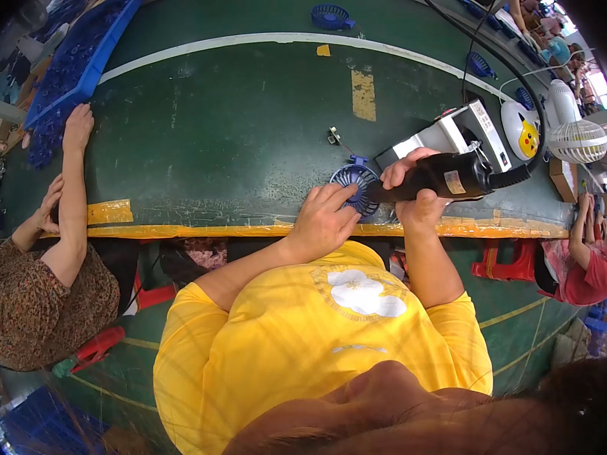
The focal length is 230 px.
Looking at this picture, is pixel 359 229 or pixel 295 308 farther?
pixel 359 229

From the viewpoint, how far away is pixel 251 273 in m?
0.35

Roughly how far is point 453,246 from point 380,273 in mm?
1134

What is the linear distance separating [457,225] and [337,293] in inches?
12.50

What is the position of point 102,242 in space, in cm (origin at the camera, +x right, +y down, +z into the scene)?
(-71.4, 4.2, 59.8)

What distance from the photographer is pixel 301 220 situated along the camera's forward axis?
0.35m

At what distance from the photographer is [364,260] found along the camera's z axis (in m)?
0.45

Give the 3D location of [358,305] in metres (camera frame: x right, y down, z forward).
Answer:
(0.068, 0.094, 0.266)

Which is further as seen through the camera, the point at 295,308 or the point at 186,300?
the point at 186,300

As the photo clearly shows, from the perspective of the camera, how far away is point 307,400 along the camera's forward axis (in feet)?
0.26

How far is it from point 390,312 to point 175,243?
82.4 cm

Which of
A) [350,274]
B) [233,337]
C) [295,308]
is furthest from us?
[350,274]

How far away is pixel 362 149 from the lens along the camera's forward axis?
0.39 m

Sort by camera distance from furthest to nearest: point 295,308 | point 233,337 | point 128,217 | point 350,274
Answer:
point 128,217 → point 350,274 → point 295,308 → point 233,337

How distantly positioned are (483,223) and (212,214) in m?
0.56

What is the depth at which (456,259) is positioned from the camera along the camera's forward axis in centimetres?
117.0

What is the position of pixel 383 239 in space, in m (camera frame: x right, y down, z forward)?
(0.212, 0.031, 0.597)

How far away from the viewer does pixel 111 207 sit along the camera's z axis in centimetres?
34.8

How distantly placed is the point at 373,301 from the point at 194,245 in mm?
772

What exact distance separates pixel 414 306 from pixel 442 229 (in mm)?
222

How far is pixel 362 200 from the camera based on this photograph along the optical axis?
0.39 meters

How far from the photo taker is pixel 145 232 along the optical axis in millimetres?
359

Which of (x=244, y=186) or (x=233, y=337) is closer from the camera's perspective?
(x=233, y=337)
